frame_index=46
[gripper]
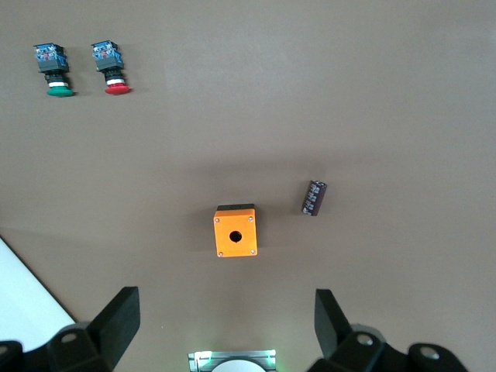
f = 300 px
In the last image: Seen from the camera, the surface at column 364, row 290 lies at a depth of 63cm.
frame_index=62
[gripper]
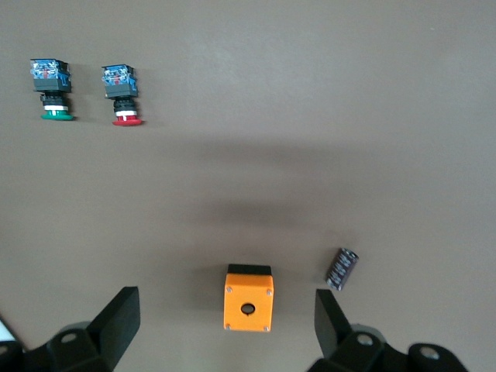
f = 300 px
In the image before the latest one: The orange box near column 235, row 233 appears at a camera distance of 54cm.
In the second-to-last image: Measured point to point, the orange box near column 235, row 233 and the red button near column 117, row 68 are 34cm apart.
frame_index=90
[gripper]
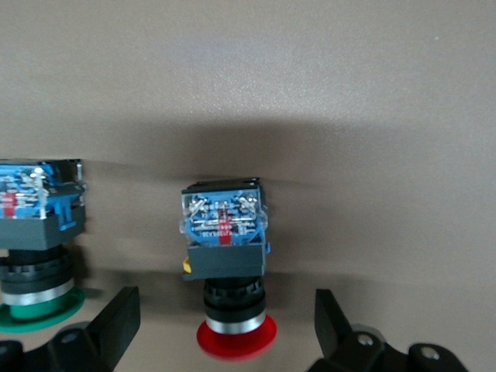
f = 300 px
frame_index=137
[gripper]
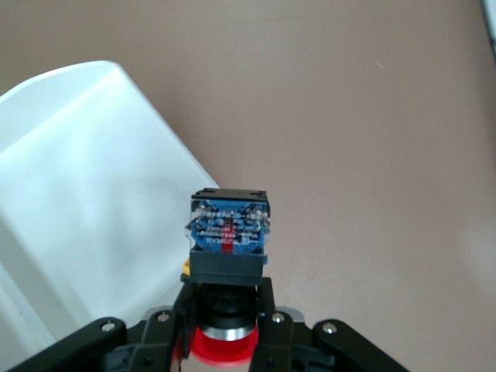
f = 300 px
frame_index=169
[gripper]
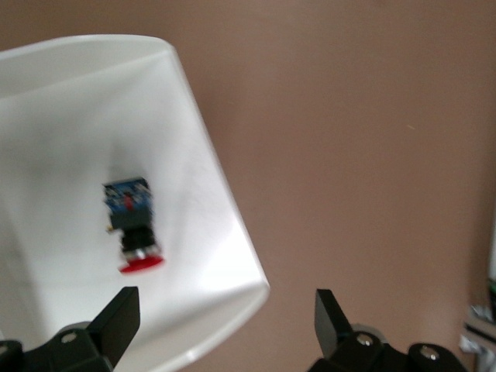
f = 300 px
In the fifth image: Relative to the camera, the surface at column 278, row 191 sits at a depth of 45cm.
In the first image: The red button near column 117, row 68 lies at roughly 50cm from the camera.
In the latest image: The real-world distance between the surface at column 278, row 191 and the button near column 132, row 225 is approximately 23cm.
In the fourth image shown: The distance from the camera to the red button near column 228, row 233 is 13cm.
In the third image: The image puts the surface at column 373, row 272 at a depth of 16cm.
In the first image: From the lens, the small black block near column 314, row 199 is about 55cm away.
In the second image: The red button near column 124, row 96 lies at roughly 40cm from the camera.
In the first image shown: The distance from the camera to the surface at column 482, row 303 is 64cm.
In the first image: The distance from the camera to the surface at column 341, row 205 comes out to 58cm.
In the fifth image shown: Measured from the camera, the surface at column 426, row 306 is 50cm away.
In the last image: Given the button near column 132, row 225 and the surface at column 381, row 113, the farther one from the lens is the surface at column 381, row 113.
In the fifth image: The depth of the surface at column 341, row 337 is 11cm.
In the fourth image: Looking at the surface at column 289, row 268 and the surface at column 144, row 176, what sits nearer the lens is the surface at column 144, row 176.
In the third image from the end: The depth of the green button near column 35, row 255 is 14cm.
